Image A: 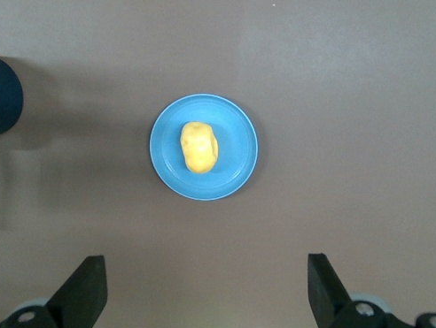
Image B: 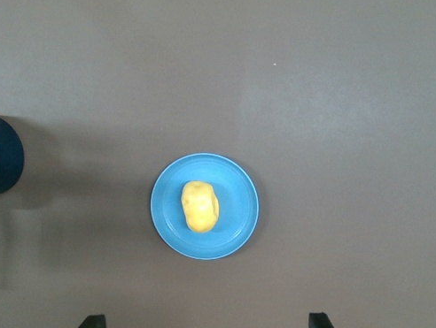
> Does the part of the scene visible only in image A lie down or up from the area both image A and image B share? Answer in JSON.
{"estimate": "down"}
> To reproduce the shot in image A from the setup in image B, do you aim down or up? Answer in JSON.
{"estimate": "down"}
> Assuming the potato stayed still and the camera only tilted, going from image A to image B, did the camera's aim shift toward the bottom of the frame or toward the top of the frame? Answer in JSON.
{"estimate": "toward the top of the frame"}
